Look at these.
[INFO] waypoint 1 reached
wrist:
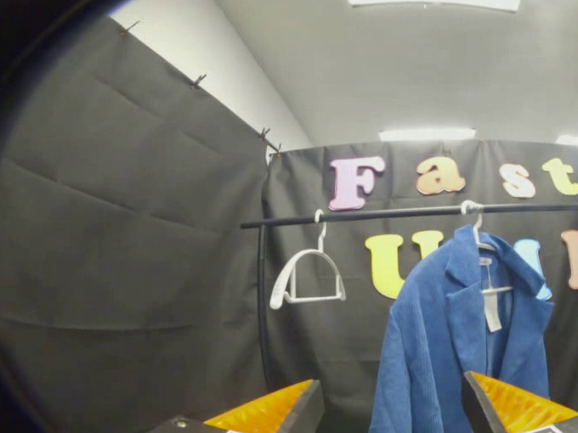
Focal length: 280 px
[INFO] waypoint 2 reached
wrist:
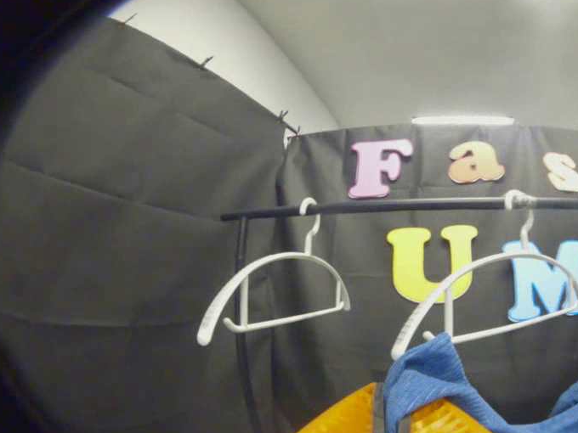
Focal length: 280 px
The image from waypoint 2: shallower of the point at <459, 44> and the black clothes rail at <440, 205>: the black clothes rail at <440, 205>
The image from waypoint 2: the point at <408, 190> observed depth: 39.3 in
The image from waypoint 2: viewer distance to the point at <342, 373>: 29.2 in
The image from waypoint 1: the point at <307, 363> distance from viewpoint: 35.7 in
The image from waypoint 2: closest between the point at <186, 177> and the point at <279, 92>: the point at <186, 177>
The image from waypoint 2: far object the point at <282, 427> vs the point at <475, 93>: the point at <475, 93>
